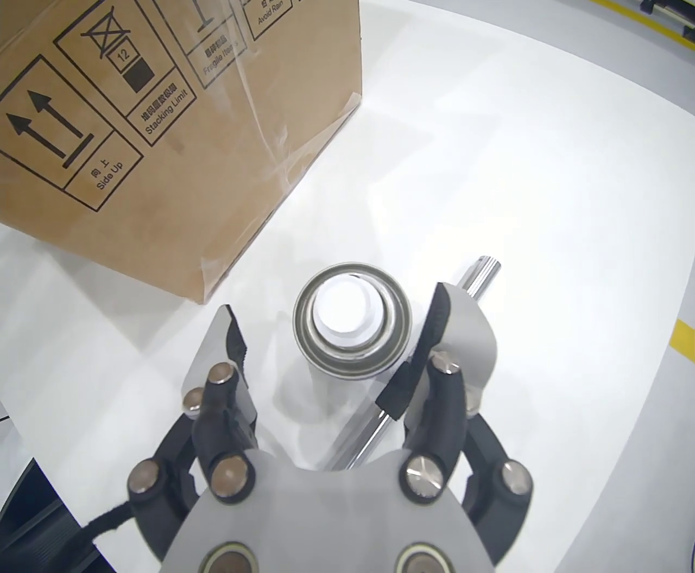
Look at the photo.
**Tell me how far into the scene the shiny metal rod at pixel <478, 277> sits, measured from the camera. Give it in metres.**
0.169 m

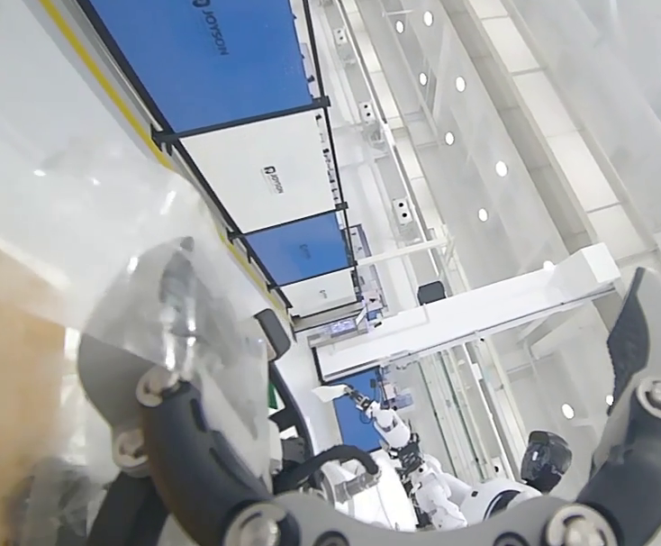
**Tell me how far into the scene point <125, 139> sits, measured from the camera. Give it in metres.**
2.492 m

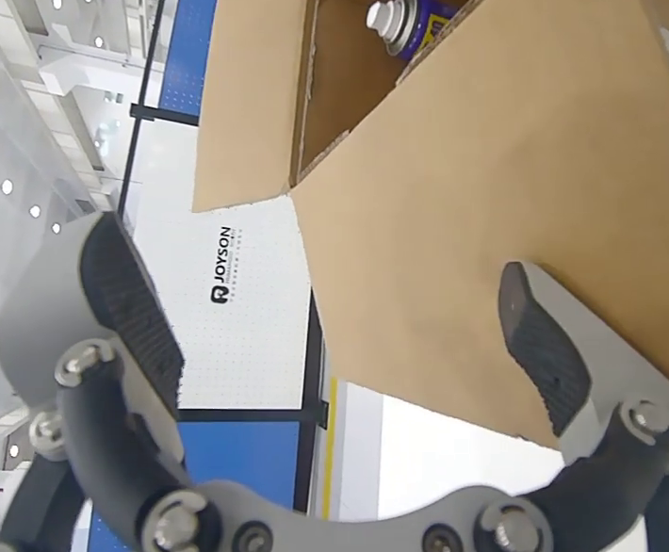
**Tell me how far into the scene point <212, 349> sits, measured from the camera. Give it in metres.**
2.368 m

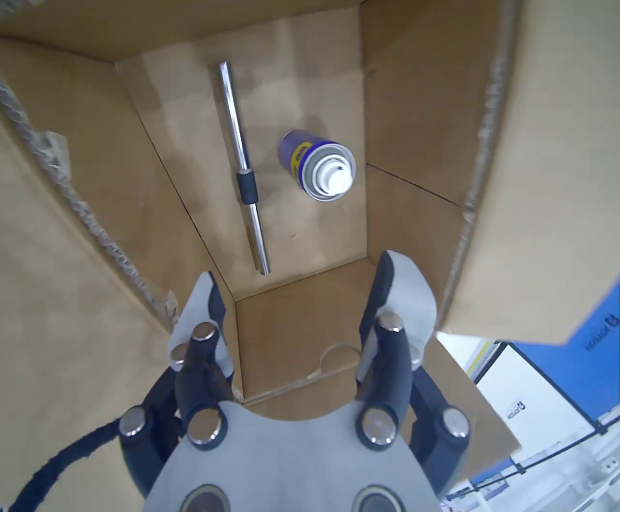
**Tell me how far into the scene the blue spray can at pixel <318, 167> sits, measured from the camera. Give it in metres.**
0.173 m

